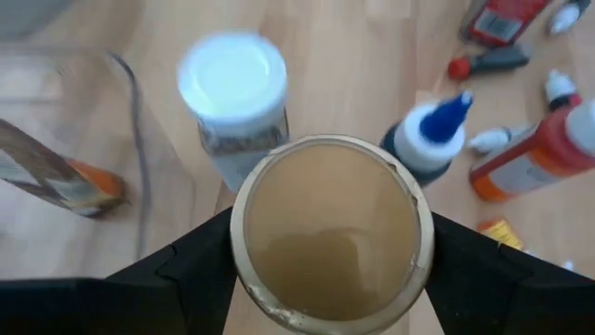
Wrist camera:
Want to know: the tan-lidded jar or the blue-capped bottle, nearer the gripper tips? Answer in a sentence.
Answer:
The tan-lidded jar sits closer.
